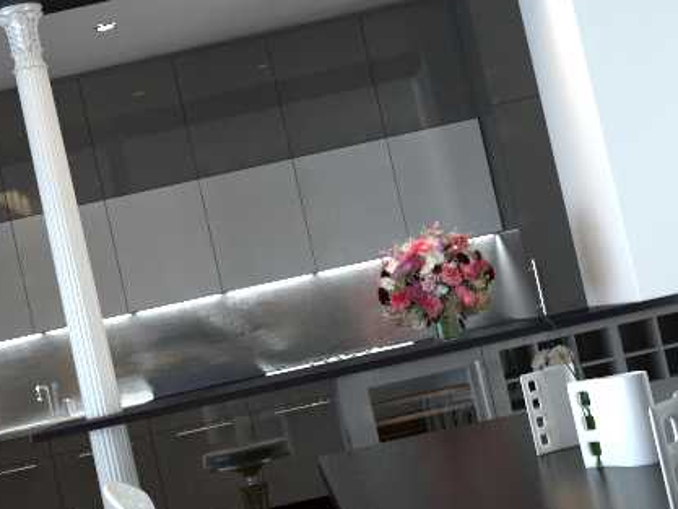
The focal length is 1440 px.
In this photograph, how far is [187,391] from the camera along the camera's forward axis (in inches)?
358

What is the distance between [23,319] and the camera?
8.85 meters

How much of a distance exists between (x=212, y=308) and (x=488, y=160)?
1.99m

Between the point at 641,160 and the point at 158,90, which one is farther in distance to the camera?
the point at 158,90

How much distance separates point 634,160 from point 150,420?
11.3 ft

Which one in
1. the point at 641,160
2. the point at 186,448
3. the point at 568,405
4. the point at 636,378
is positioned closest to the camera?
the point at 636,378

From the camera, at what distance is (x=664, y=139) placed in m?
6.40

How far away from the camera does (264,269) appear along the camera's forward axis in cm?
894

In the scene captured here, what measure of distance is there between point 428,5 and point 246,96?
1270 millimetres

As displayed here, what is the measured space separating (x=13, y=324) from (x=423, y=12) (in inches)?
126

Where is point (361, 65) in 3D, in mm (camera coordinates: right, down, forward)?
(137, -1174, 9048)

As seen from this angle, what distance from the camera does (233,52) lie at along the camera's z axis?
29.6 feet

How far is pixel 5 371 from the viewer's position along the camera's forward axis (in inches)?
361

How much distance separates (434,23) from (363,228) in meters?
1.36

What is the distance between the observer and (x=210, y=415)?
8460mm

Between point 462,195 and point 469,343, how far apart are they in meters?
2.86

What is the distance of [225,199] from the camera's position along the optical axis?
896 cm

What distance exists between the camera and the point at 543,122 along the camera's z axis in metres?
8.67

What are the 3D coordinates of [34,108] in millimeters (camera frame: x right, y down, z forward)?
(-1420, -684, 6668)

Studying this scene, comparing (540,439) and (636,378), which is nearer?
(636,378)

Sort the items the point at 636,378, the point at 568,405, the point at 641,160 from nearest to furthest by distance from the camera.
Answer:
the point at 636,378
the point at 568,405
the point at 641,160

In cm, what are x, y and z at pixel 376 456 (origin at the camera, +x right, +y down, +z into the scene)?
(11, 58, 412)
